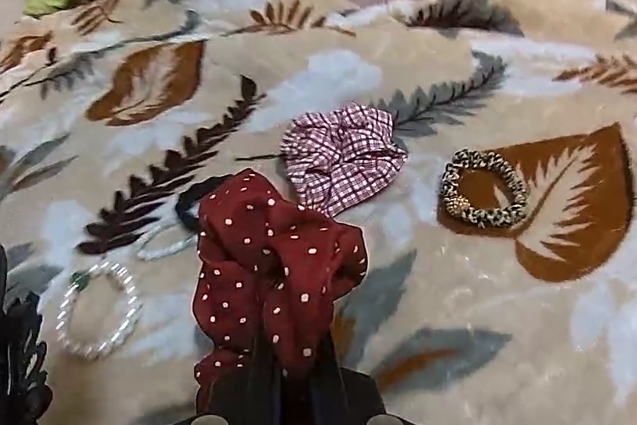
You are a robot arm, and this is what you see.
<question>Measure the width of the checked scrunchie from the image.
[A] 7 centimeters
[B] 2 centimeters
[C] 4 centimeters
[D] 1 centimeter</question>
<answer>A</answer>
